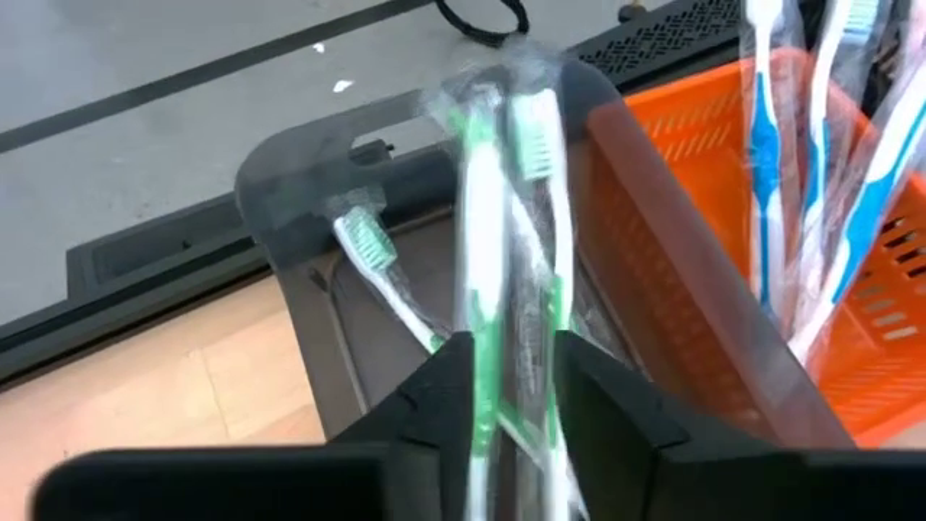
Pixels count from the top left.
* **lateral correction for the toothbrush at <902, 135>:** Right by 160 mm
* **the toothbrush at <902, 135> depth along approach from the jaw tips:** 92 mm
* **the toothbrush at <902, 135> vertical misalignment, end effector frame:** Up by 41 mm
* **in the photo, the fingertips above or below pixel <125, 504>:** Above
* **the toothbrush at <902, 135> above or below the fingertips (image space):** Above
